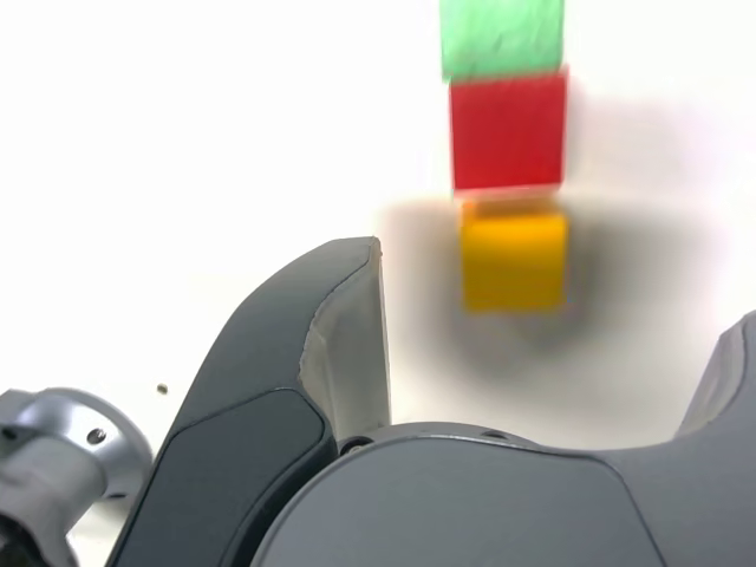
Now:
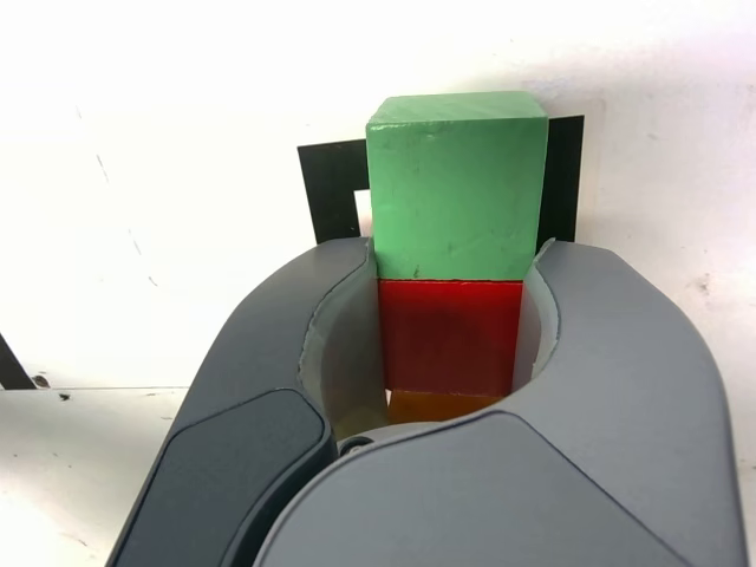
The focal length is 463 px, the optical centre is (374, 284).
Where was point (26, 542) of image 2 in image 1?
out of view
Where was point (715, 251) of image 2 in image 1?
out of view
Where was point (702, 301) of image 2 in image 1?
out of view
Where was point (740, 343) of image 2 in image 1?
out of view
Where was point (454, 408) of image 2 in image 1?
out of view
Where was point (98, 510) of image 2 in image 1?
out of view
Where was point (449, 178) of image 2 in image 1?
out of view
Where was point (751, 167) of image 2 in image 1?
out of view
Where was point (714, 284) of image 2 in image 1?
out of view
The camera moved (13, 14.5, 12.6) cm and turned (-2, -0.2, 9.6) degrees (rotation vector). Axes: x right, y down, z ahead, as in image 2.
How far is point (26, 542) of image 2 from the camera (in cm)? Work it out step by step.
Same point in image 1: out of view, so can't triangulate
Depth ≈ 32.3 cm
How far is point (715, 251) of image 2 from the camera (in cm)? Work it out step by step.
Same point in image 1: out of view, so can't triangulate
Depth ≈ 16.5 cm
